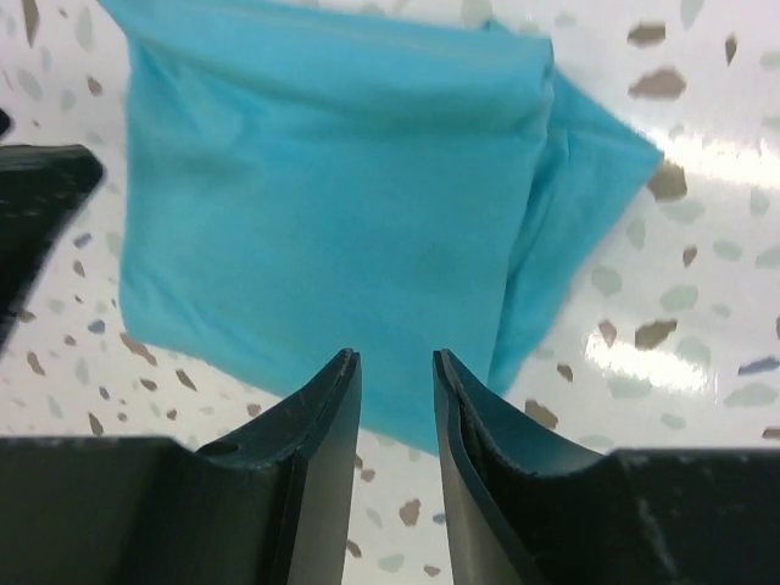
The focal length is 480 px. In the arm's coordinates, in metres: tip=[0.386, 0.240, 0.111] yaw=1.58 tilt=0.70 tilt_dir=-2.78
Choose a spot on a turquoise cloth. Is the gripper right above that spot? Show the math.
Turquoise cloth: at (391, 189)
Spot straight below the gripper: (444, 300)
Error right in the picture ≈ -0.025 m
Error up in the picture ≈ 0.051 m
Picture right, in the arm's axes = (cos(yaw), sin(yaw)) = (cos(1.58), sin(1.58)) = (-0.009, 1.000)
Picture up, in the arm's axes = (-sin(yaw), cos(yaw)) = (-1.000, -0.009)
Move = error right × picture right + error up × picture up = -0.025 × (-0.009, 1.000) + 0.051 × (-1.000, -0.009) = (-0.051, -0.025) m
New position = tip + move = (0.386, 0.240) + (-0.051, -0.025) = (0.335, 0.215) m
Distance to move = √((-0.051)² + (-0.025)²) = 0.057 m
Lined up (within 0.02 m)? 0.057 ≥ 0.02, so no
